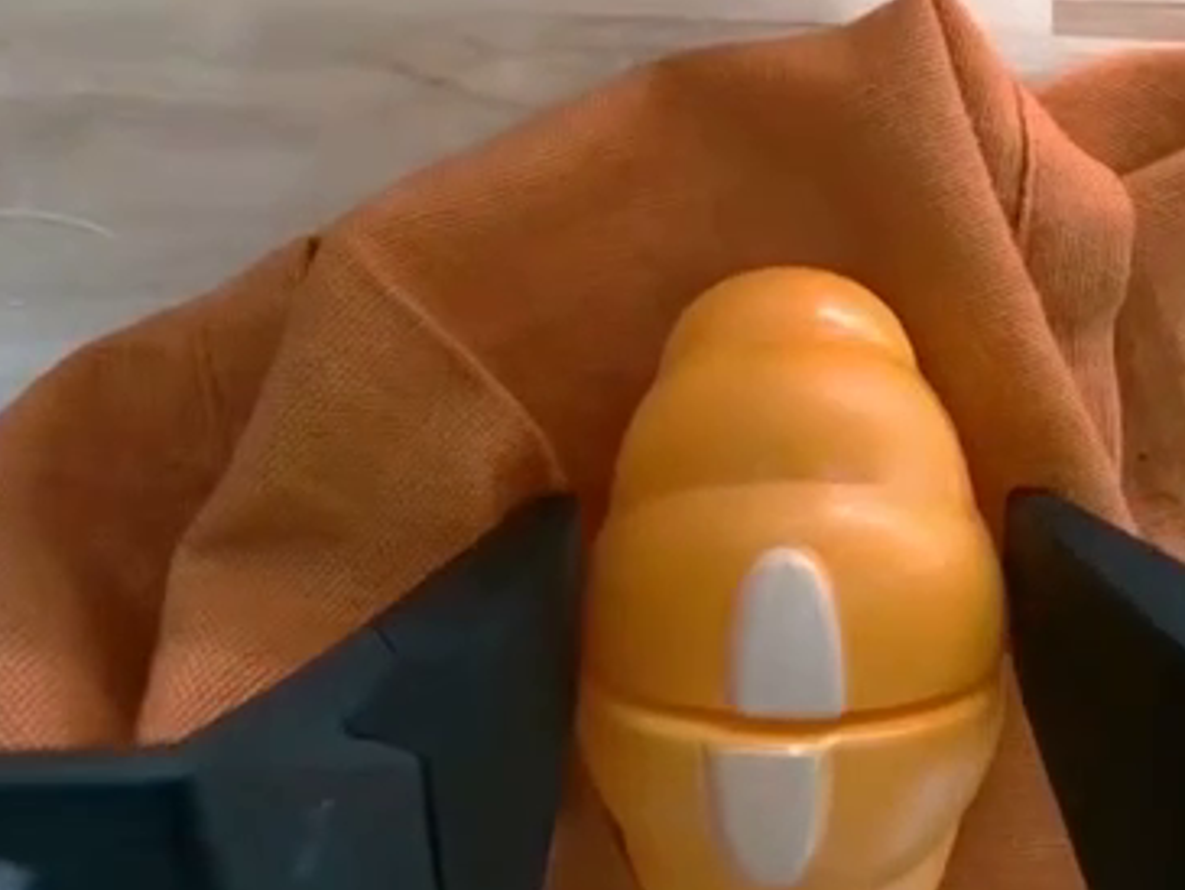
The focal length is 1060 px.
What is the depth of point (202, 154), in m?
0.121
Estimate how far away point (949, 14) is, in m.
0.115
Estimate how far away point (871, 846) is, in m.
0.088
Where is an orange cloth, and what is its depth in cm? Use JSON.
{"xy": [1180, 293], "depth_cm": 12.2}
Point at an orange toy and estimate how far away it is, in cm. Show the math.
Location: (790, 699)
Edge pixels: (589, 599), (1001, 612)
Size in the image = sqrt((1001 - 589)**2 + (612 - 599)**2) = 412 px
Actual size ~ 3.7 cm
Depth = focal length * actual size / size in the image = 1060 * 3.7 / 412 = 9.5 cm
